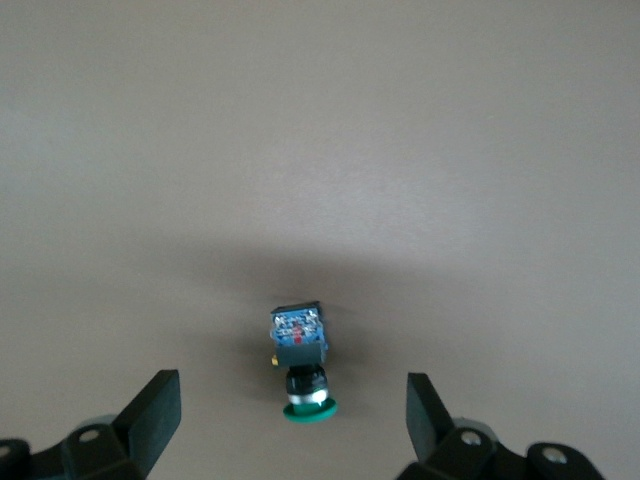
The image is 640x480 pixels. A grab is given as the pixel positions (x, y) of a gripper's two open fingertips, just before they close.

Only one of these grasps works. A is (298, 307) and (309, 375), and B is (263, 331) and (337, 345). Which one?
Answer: B

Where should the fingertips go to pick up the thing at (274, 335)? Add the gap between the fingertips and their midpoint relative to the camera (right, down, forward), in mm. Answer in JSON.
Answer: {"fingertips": [[269, 360], [342, 350]], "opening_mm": 55, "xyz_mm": [-12, 84, 286]}

